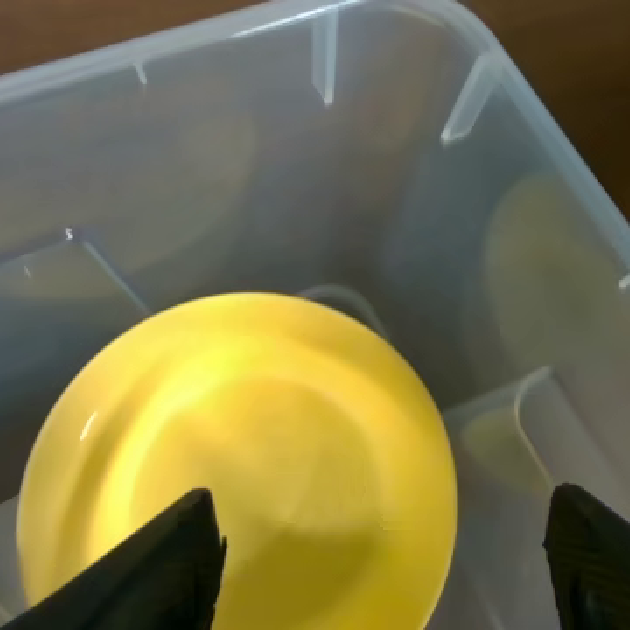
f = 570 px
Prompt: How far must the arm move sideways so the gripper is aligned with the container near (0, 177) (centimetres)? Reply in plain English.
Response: Approximately 8.0 centimeters to the left.

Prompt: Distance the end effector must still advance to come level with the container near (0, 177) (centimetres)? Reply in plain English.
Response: About 4.6 centimeters, forward only.

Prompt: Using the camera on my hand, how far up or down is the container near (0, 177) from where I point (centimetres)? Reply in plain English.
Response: Target offset 4.7 centimeters up.

